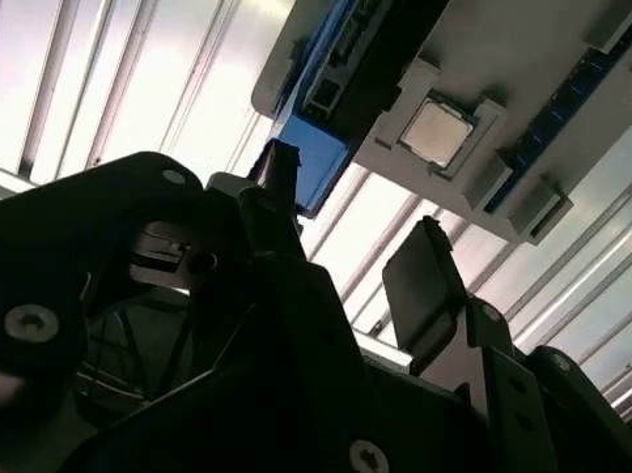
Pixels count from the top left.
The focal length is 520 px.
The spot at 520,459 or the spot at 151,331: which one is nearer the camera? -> spot at 520,459
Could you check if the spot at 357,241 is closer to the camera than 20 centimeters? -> No
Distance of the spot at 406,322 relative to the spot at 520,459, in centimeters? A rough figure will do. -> 6
